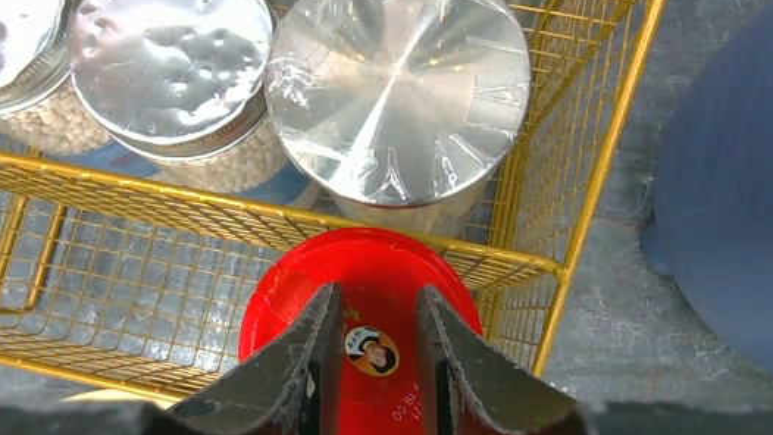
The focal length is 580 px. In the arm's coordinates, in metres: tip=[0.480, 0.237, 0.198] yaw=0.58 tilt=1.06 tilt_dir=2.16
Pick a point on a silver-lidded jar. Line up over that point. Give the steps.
Silver-lidded jar: at (174, 25)
Where the gripper would land: (377, 299)
Gap right in the image ≈ -0.054 m
Gap up in the image ≈ 0.074 m
Image right, in the arm's axes = (cos(yaw), sin(yaw)) = (cos(0.58), sin(0.58)) = (0.836, 0.548)
Image up, in the arm's axes = (-sin(yaw), cos(yaw)) = (-0.548, 0.836)
Move = gap right · image right + gap up · image up = -0.054 · (0.836, 0.548) + 0.074 · (-0.548, 0.836) = (-0.086, 0.032) m
New position = tip + move = (0.480, 0.237) + (-0.086, 0.032) = (0.394, 0.269) m
Length of the move = √((-0.086)² + 0.032²) = 0.092 m
Lined up before moving (within 0.02 m)? 0.092 ≥ 0.02, so no
